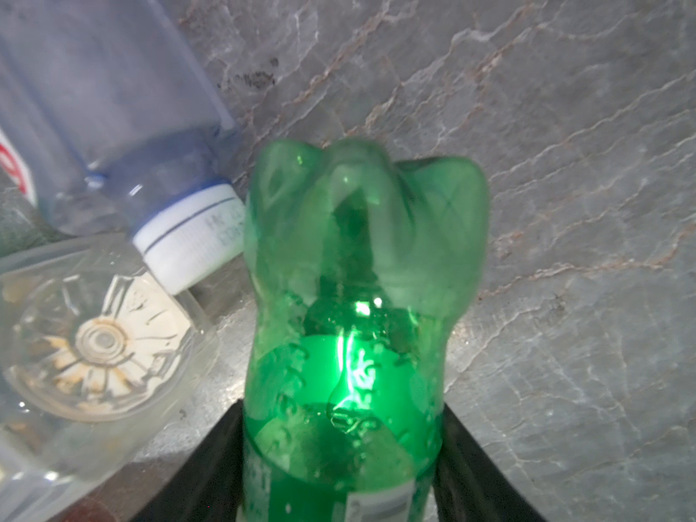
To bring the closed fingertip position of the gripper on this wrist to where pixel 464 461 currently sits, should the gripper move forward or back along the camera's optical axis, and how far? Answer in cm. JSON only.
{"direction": "back", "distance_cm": 2.1}

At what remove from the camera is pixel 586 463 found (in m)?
0.134

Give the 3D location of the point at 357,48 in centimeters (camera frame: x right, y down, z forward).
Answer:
(0.3, -6.8, 9.9)

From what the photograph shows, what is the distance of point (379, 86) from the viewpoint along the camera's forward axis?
0.102m

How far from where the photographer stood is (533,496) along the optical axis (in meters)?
0.140

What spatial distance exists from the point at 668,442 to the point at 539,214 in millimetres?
109

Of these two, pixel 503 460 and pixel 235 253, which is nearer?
pixel 235 253

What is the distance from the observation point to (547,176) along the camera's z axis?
0.107 m

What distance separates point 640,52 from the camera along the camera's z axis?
97mm

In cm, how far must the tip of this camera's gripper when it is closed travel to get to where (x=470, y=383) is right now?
6.0

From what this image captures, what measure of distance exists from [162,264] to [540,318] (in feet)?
0.441

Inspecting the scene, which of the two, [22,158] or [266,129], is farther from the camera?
[266,129]

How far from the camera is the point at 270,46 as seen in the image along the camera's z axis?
0.100 m

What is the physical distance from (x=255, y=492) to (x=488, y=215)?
4.22 inches

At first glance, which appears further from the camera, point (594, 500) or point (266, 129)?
point (594, 500)

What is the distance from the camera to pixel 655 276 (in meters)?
0.114

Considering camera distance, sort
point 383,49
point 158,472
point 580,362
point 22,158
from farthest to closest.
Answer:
point 158,472
point 580,362
point 383,49
point 22,158

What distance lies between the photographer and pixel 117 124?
0.201ft

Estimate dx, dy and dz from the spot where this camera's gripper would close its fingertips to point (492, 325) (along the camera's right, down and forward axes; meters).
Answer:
(0.057, -0.025, 0.025)

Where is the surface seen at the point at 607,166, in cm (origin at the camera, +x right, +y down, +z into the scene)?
(9.0, -3.1, 10.5)

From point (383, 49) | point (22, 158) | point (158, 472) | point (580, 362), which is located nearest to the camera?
point (22, 158)

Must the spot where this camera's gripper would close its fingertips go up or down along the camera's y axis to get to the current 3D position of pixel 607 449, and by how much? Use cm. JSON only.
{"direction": "down", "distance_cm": 2.6}

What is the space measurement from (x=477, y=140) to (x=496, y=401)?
0.328 ft

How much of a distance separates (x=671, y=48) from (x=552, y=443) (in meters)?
0.142

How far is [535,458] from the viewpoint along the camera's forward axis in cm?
13.5

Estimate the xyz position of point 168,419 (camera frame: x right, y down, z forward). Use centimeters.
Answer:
(-8.6, 7.1, 13.8)

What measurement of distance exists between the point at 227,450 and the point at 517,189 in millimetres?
120
